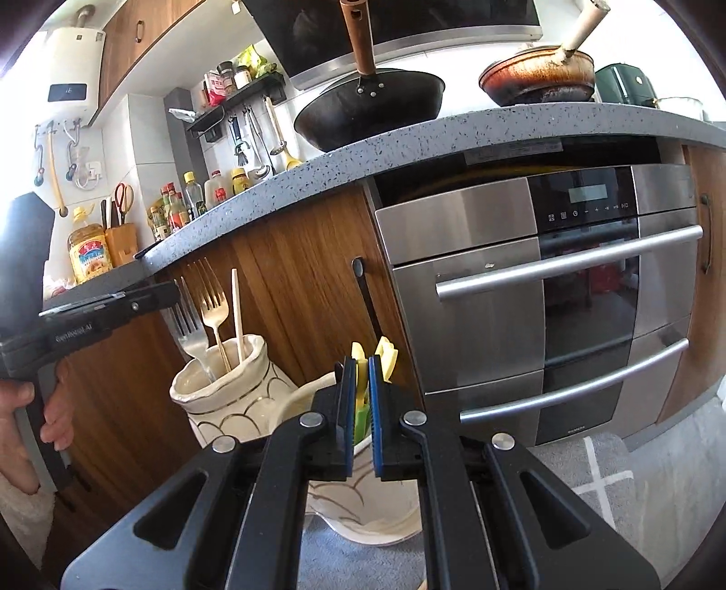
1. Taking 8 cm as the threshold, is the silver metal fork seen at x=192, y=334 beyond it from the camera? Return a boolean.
True
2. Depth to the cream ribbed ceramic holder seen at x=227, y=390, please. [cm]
14.7 cm
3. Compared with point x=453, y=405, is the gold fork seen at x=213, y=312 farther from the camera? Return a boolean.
False
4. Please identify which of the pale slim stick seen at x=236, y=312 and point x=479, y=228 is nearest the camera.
The pale slim stick seen at x=236, y=312
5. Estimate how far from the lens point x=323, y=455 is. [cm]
6.7 cm
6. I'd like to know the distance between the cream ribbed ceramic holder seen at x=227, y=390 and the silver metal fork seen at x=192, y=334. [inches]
2.5 in
